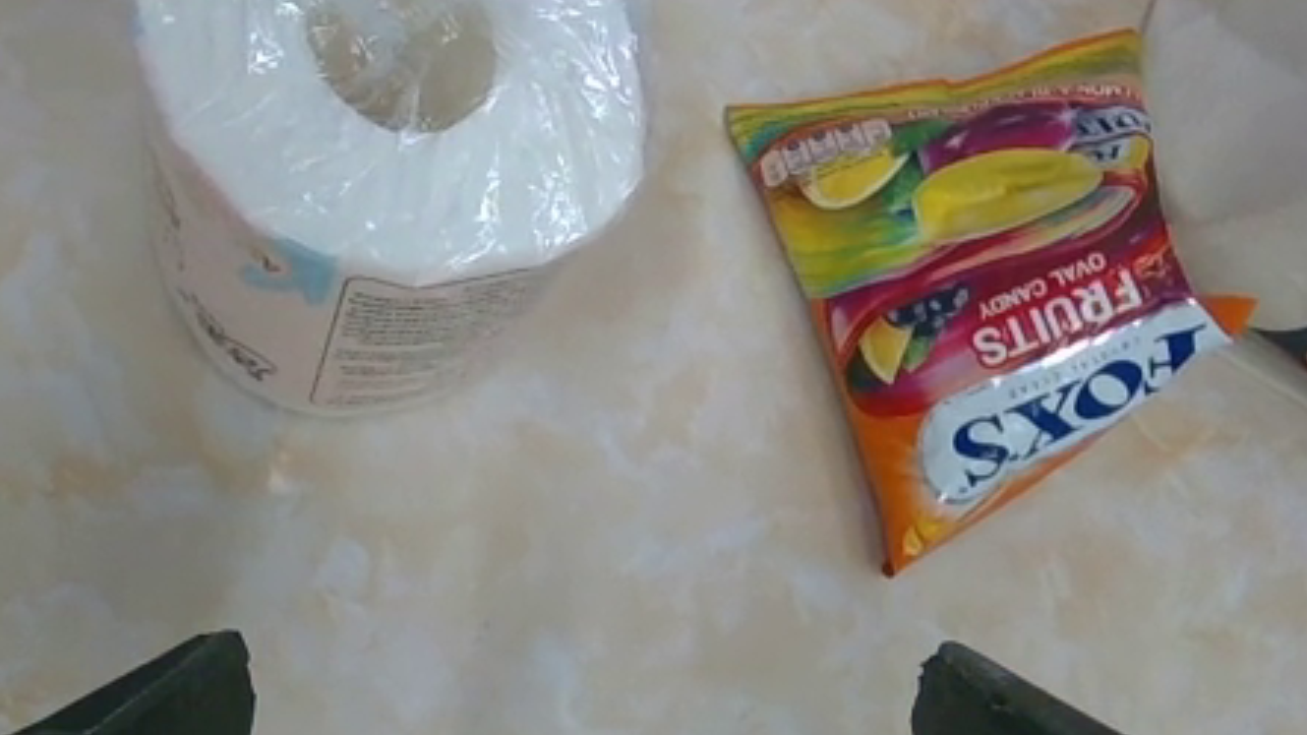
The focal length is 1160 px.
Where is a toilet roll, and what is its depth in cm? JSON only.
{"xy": [390, 42], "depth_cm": 22.8}
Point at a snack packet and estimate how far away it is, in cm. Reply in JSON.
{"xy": [975, 234], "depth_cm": 33.9}
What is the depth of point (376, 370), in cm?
27.9
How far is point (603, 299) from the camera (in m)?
0.356
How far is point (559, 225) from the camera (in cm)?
23.3
